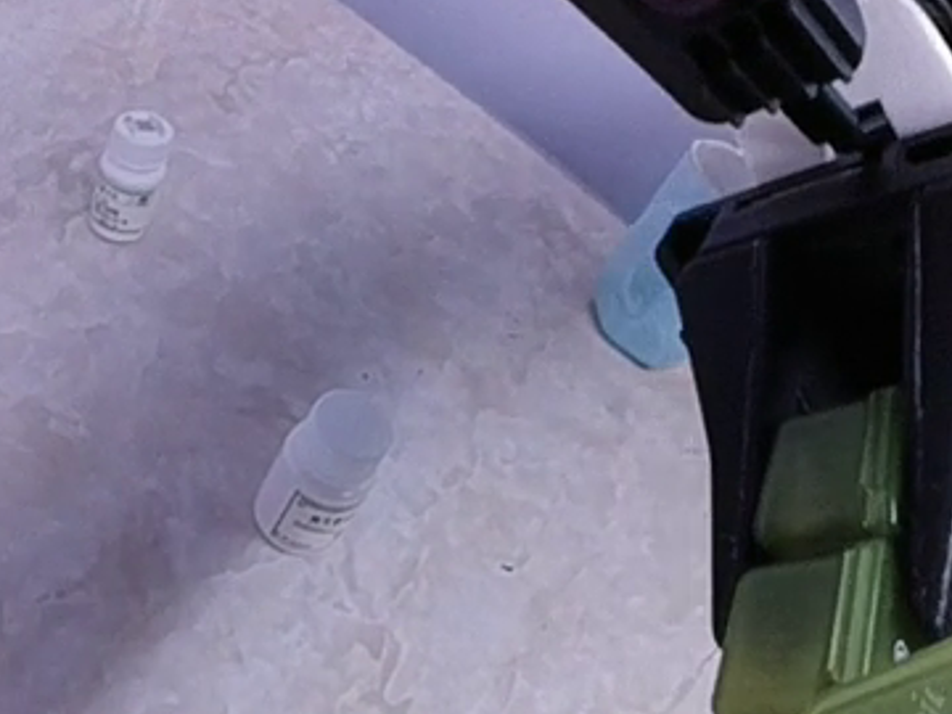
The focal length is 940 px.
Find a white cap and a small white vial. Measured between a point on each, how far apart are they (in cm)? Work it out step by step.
White cap: at (141, 136), depth ≈ 33.3 cm
Small white vial: at (329, 458), depth ≈ 29.0 cm
Offset in the image plane ≈ 16.1 cm
Depth offset = 33.3 − 29.0 = 4.3 cm
Distance = √(offset in the image plane² + depth offset²) = √(16.1² + 4.3²) = 16.7 cm
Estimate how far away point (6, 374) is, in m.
0.30
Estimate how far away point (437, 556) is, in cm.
36.1
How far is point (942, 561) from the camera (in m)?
0.12
